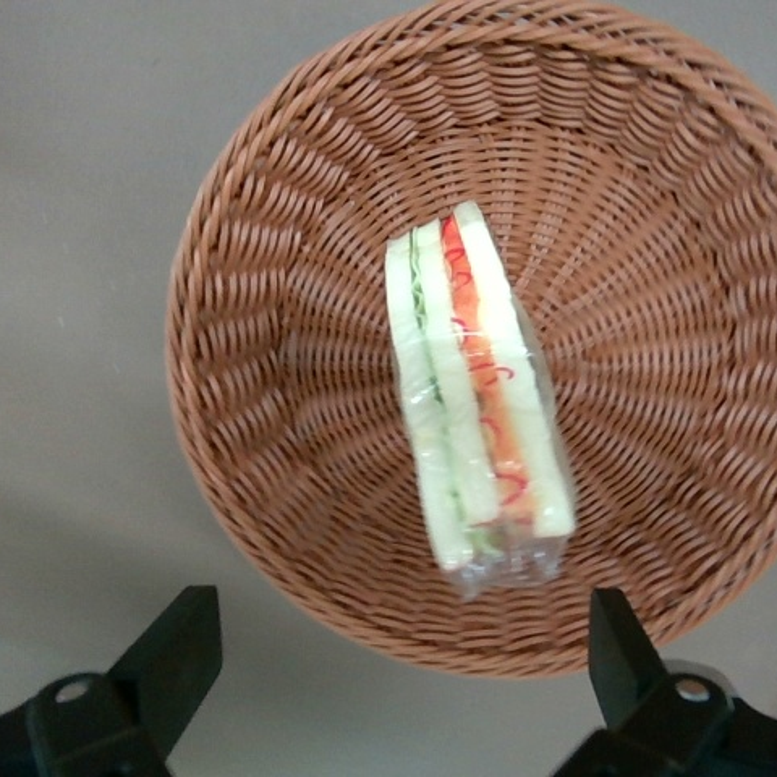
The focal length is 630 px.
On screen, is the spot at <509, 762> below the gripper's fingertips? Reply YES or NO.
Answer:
YES
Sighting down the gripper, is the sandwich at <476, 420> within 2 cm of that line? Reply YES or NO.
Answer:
NO
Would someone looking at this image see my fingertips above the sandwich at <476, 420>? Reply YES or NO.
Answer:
NO
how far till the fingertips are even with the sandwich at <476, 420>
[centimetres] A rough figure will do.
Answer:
6 cm
